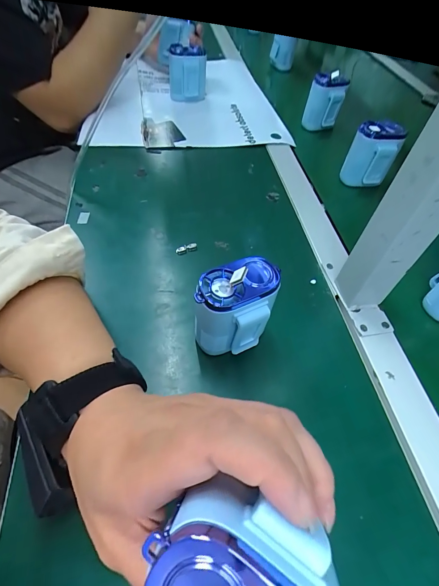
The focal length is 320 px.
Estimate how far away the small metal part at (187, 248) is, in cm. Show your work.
Edges: (175, 252), (197, 245)
Physical size ≈ 2.6 cm
Size in pixels = √((197 - 175)² + (252 - 245)²) = 23 px
Depth = focal length × physical size / size in pixels = 320 × 2.6 / 23 = 36.2 cm
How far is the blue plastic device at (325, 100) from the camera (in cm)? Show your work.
Edges: (335, 70), (313, 131)
Physical size ≈ 11.4 cm
Size in pixels = √((335 - 313)² + (131 - 70)²) = 65 px
Depth = focal length × physical size / size in pixels = 320 × 11.4 / 65 = 56.1 cm
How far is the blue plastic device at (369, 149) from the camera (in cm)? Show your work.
Edges: (388, 120), (355, 187)
Physical size ≈ 10.6 cm
Size in pixels = √((388 - 355)² + (187 - 120)²) = 75 px
Depth = focal length × physical size / size in pixels = 320 × 10.6 / 75 = 45.2 cm
